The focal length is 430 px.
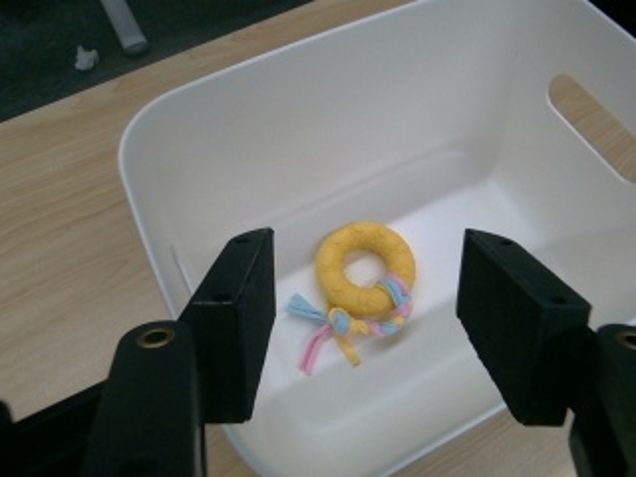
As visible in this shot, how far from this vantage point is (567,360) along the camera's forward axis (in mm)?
72

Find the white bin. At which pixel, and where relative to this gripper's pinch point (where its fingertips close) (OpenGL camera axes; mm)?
(303, 128), offset (-21, 74, -148)

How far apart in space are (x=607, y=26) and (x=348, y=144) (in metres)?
0.16

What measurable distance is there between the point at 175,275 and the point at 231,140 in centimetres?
8.7

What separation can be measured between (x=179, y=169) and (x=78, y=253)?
0.483 feet

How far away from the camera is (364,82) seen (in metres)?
0.26

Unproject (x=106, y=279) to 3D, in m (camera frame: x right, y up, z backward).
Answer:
(-0.152, -0.029, -0.312)

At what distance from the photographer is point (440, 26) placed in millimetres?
248

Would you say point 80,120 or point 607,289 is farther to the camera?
point 80,120

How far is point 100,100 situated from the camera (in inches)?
14.97

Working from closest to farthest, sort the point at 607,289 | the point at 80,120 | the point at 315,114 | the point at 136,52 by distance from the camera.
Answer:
the point at 315,114, the point at 607,289, the point at 80,120, the point at 136,52

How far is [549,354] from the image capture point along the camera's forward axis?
0.07m

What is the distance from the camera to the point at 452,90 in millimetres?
301

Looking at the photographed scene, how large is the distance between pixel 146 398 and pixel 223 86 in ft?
0.58

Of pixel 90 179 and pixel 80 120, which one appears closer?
pixel 90 179

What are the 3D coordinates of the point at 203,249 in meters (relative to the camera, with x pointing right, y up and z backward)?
(-0.074, -0.007, -0.280)

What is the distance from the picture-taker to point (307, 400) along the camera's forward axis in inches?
10.92

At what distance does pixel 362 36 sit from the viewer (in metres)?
0.23

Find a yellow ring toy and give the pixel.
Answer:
(364, 269)
